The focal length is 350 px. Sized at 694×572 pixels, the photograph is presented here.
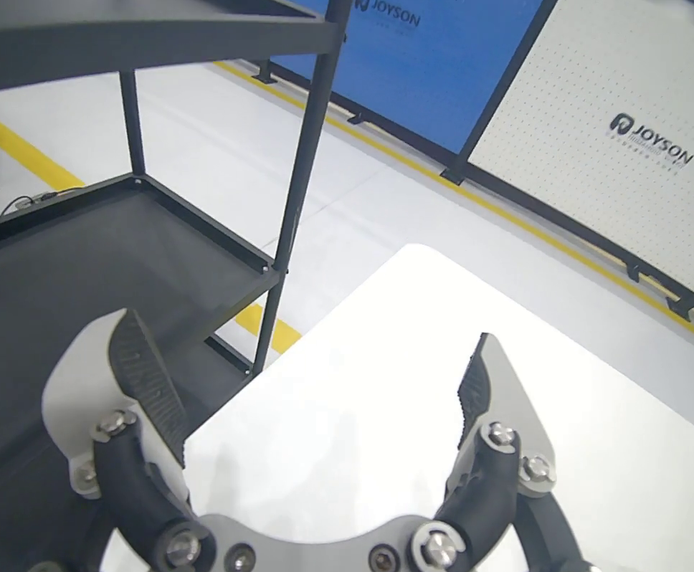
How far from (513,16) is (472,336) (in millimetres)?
1999

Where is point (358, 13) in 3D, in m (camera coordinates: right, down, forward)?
(0.059, -1.466, 1.934)

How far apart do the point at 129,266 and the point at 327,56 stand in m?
0.408

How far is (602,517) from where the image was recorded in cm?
23.1

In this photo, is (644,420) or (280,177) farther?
(280,177)

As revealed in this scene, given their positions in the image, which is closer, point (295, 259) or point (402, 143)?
point (295, 259)

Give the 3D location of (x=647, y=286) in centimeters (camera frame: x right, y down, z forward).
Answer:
(174.2, 0.2, 206.9)

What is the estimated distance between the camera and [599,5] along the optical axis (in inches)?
60.94

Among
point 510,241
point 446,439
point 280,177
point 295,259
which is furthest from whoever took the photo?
point 510,241

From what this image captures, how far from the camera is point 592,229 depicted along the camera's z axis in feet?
6.654

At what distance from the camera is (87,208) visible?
0.575m

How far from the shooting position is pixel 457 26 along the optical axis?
5.896 feet

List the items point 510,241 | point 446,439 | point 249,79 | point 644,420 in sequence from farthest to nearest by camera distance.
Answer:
1. point 249,79
2. point 510,241
3. point 644,420
4. point 446,439

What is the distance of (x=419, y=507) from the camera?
0.197m

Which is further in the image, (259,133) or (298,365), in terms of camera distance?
(259,133)

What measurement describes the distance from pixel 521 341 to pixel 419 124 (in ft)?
6.730

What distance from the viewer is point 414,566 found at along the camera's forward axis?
0.181ft

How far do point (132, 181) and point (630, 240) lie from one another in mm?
2375

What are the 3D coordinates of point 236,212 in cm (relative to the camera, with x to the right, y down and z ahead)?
(-41.8, -28.0, 129.0)

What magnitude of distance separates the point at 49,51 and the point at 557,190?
2298 mm

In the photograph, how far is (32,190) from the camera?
1.097 metres

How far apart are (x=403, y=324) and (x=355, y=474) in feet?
0.451

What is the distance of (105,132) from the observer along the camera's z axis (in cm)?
138.8
